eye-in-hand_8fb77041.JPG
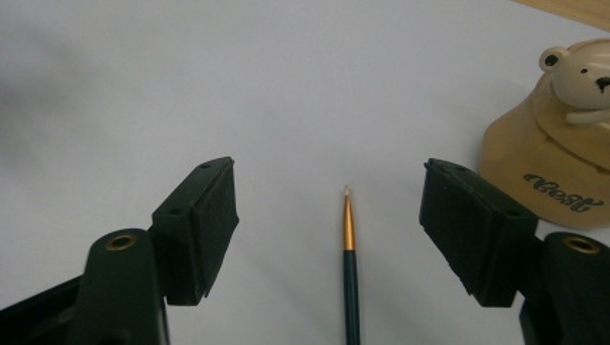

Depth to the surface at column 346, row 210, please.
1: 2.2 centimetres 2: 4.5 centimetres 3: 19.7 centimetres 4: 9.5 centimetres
3: 19.7 centimetres
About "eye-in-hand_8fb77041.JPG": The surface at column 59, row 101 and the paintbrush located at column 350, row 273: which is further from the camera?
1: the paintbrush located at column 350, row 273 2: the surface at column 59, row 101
2: the surface at column 59, row 101
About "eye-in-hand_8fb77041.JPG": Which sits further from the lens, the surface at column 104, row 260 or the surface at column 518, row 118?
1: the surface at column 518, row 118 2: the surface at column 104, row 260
1: the surface at column 518, row 118
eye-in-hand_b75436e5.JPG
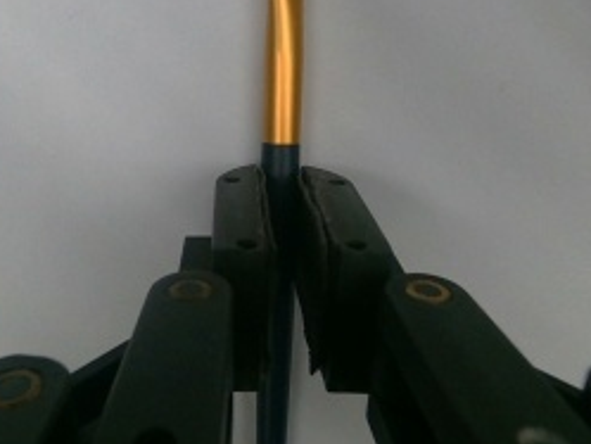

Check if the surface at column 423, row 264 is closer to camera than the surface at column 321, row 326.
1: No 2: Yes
1: No
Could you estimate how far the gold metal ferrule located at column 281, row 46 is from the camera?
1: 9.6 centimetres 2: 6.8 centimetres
1: 9.6 centimetres
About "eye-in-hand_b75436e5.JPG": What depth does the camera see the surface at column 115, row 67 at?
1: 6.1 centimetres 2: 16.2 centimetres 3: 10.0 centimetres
3: 10.0 centimetres
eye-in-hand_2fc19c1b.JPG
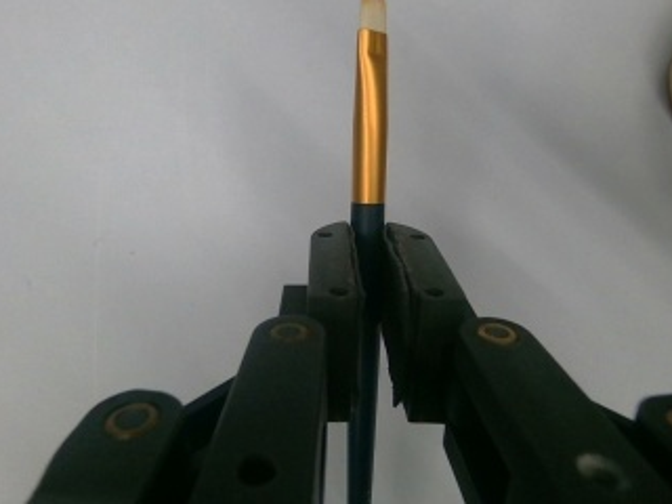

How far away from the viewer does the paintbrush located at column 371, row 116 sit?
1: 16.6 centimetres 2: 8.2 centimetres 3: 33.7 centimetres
2: 8.2 centimetres
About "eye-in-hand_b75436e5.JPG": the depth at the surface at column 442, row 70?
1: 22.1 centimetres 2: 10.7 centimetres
2: 10.7 centimetres
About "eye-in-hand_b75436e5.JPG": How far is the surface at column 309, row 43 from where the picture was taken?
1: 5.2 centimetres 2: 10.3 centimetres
2: 10.3 centimetres
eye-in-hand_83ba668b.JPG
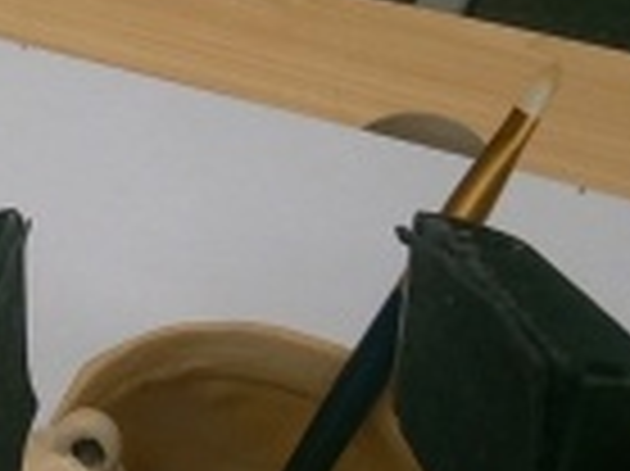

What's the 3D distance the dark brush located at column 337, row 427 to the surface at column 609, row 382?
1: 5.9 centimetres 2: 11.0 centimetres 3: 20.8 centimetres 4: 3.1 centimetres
2: 11.0 centimetres
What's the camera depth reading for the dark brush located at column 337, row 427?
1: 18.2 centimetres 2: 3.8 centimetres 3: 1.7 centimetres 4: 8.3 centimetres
1: 18.2 centimetres
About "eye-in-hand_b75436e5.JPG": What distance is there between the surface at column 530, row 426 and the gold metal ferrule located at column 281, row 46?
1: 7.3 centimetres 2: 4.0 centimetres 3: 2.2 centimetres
1: 7.3 centimetres
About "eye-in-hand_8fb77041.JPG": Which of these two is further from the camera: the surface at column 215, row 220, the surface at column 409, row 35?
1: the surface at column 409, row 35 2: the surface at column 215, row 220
1: the surface at column 409, row 35
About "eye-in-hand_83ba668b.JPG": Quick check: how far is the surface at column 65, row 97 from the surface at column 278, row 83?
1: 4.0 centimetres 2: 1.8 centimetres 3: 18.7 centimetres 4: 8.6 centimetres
4: 8.6 centimetres
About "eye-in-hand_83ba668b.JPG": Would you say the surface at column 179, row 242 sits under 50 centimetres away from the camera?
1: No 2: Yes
2: Yes
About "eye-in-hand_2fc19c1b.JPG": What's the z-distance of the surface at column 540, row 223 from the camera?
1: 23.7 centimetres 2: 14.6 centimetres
2: 14.6 centimetres
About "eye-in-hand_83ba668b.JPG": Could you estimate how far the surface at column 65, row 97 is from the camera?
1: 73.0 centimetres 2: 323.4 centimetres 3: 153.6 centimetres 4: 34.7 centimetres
4: 34.7 centimetres
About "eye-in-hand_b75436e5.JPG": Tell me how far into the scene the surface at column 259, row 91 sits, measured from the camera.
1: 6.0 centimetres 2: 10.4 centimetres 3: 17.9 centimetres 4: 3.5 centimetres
2: 10.4 centimetres
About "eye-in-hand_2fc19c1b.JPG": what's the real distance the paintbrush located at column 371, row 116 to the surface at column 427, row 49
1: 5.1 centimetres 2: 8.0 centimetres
2: 8.0 centimetres
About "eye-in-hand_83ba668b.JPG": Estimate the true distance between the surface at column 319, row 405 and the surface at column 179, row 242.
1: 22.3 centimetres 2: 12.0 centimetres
2: 12.0 centimetres
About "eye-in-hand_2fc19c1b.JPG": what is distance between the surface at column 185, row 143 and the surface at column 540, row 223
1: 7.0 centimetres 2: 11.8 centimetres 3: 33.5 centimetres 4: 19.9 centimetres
2: 11.8 centimetres
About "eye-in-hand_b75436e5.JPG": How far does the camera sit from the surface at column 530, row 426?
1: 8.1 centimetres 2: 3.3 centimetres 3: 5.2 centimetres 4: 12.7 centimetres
3: 5.2 centimetres
